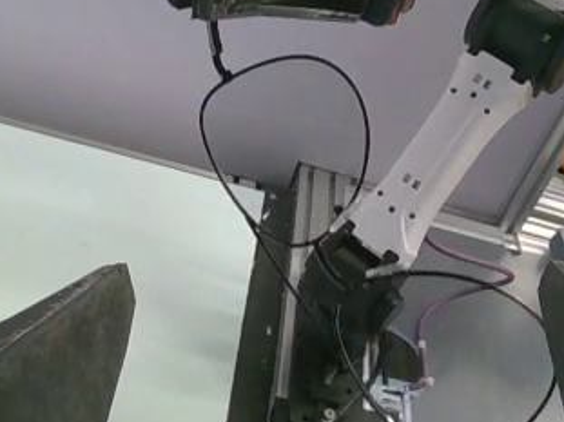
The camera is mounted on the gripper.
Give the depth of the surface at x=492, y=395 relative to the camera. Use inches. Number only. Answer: 28.4
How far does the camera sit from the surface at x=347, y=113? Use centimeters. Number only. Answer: 89.9
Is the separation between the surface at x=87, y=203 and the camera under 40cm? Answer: No.
